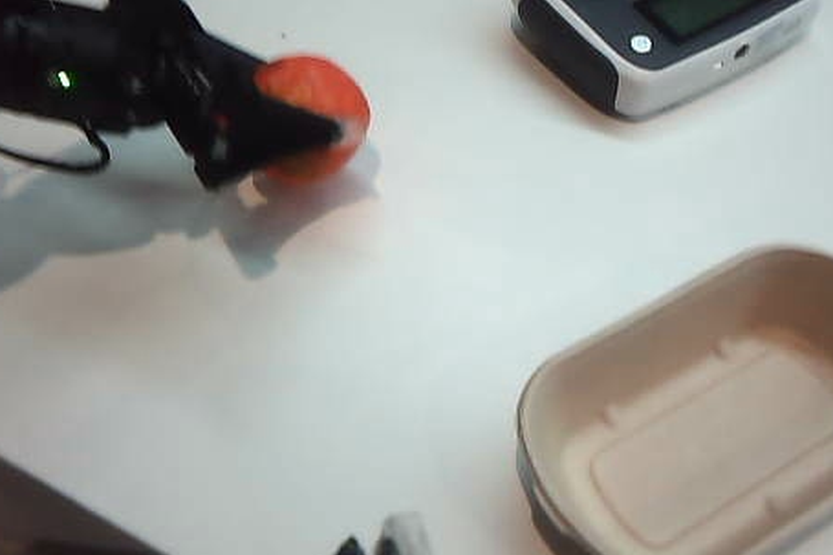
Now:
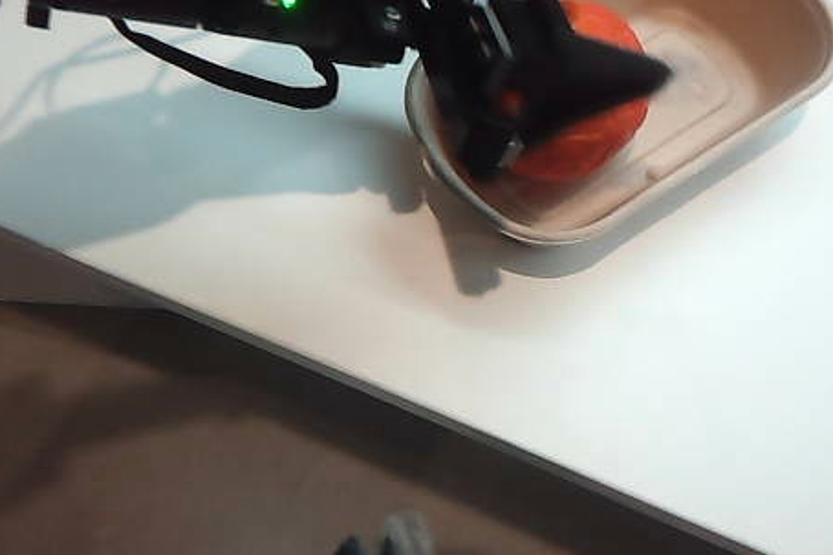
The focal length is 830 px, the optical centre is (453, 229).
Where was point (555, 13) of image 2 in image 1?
moved
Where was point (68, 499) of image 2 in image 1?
out of view
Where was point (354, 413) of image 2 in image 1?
out of view
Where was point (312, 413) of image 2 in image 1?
out of view
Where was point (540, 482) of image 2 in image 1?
out of view
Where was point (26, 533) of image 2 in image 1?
out of view
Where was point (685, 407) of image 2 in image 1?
out of view
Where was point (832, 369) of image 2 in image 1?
out of view
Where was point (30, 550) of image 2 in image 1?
out of view
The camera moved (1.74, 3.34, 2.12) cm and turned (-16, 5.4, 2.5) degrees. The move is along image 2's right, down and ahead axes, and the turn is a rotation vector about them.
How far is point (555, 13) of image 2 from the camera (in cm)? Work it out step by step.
Same point in image 1: it moved, so can't triangulate
Depth: about 26.2 cm
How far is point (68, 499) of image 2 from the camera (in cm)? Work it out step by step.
Same point in image 1: out of view, so can't triangulate
Depth: about 106.8 cm
